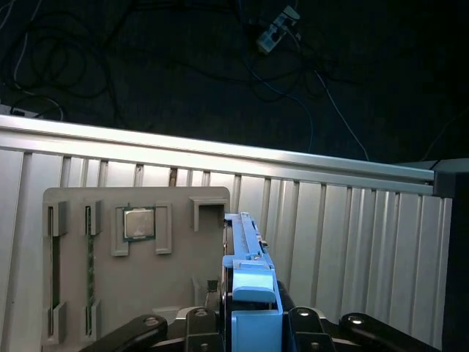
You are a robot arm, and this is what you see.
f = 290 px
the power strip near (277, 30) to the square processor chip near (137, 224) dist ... 120.5 cm
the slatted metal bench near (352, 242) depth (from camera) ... 40.0 cm
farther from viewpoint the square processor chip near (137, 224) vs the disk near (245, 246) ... The square processor chip
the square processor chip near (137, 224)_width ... 3.2 cm
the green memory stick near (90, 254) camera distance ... 31.9 cm
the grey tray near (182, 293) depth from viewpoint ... 34.1 cm
